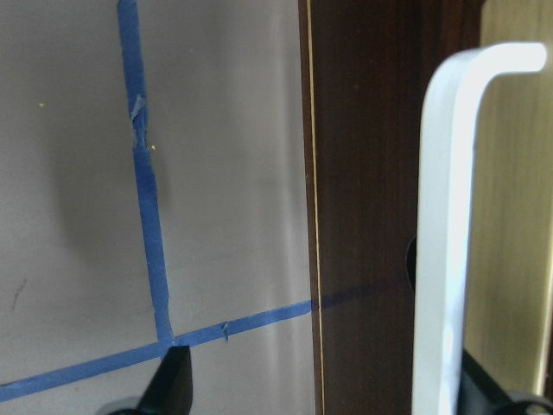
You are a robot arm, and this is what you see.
So how far is point (x=206, y=207) from point (x=168, y=255)? Report lengths in millimeters.
Answer:
I get 36 millimeters.
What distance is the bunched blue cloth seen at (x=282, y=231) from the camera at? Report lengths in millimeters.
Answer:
I don't see any bunched blue cloth in this image.
nearer the camera? point (x=104, y=296) or the white drawer handle seen at (x=441, y=224)
Answer:
The closer one is the white drawer handle seen at (x=441, y=224).
